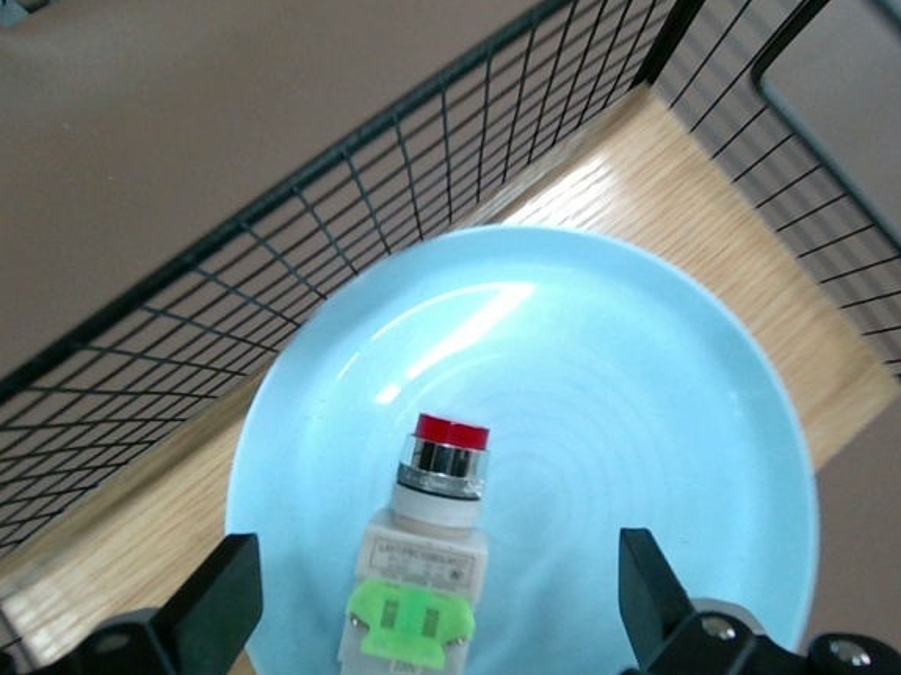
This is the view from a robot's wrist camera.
Which side of the image would the plate seen at [635, 409] move toward on its way to the red cap seen at [436, 429], the left or the right?
left
Say the robot moves its gripper 0.025 meters forward in the direction it's pointing. Would the fingertips end up short of where they'd be level with the plate seen at [635, 409]? (yes/no)
Yes.
